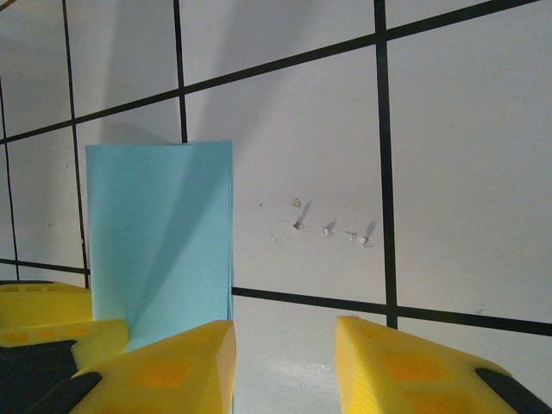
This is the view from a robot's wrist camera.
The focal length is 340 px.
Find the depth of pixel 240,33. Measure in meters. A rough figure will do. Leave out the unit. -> 0.15
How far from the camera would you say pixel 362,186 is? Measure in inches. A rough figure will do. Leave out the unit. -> 5
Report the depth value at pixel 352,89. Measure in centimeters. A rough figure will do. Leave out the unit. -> 13
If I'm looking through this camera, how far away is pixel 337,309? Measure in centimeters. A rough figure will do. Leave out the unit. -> 14
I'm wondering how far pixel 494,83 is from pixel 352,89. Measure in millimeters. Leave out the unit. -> 46
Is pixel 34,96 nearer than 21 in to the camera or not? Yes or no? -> Yes.
